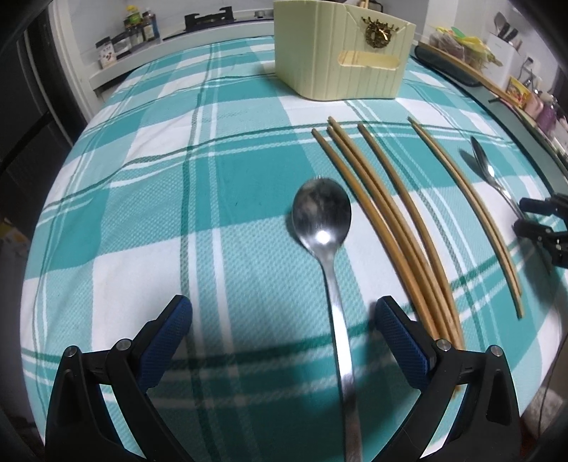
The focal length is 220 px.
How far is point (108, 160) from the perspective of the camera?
0.589 feet

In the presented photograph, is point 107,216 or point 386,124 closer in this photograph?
point 107,216

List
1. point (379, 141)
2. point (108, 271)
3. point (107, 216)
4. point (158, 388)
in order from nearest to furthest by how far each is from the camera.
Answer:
point (158, 388), point (108, 271), point (107, 216), point (379, 141)

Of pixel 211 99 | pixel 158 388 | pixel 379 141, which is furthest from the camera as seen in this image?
pixel 211 99

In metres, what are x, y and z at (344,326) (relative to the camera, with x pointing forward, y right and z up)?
(0.104, 0.032, -0.049)

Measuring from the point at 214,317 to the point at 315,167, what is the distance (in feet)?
0.415

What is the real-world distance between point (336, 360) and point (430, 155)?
0.678 ft

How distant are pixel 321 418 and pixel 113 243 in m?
0.176

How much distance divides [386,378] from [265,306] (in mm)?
79

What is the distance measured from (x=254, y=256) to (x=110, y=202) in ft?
0.465

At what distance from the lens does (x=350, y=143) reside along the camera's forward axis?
0.174 metres

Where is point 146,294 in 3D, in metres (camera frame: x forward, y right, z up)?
(0.111, -0.084, -0.038)

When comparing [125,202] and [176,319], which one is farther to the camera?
[125,202]

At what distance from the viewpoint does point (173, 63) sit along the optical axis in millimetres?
373

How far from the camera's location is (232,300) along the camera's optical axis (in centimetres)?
11.2

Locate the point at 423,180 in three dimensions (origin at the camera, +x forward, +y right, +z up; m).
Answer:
(0.159, 0.121, 0.044)

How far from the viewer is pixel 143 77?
0.345m

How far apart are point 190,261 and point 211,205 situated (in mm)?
42

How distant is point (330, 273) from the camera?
0.118m

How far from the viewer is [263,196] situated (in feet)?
0.485

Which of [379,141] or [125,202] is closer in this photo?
[125,202]

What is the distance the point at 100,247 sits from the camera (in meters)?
0.125

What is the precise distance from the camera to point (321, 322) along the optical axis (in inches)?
4.20
